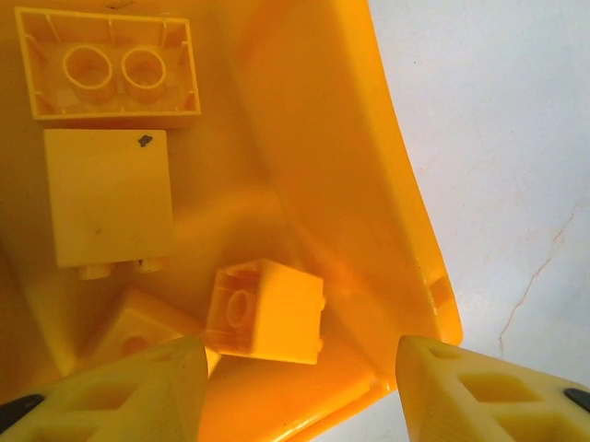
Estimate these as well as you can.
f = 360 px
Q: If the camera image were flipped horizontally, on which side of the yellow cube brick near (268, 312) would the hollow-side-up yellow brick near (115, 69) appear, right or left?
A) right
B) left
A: A
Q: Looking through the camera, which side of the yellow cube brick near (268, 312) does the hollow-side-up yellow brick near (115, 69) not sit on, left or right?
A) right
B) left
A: A
